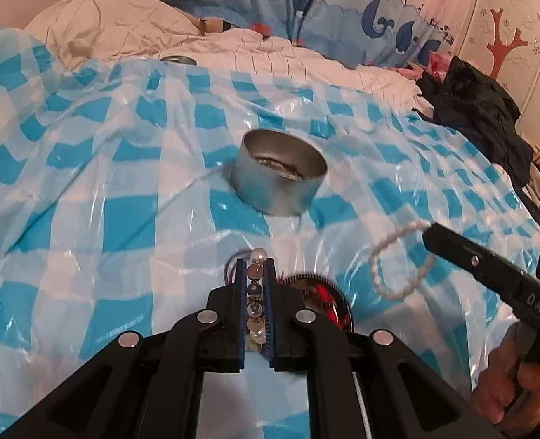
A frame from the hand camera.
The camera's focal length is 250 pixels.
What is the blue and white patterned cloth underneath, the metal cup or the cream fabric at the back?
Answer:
The metal cup
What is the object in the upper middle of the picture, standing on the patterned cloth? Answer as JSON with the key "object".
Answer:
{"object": "metal cup"}
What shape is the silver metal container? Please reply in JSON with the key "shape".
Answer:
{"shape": "cylinder"}
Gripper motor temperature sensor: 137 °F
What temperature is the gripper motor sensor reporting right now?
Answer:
137 °F
Estimate, in the real 3D scene, the distance from the spot seen at (120, 25) to the point at (337, 199). Round it.
Answer:
Around 83 centimetres
How far is the point at (132, 199) located from the point at (261, 395)? Round it.
Answer:
Around 20 centimetres
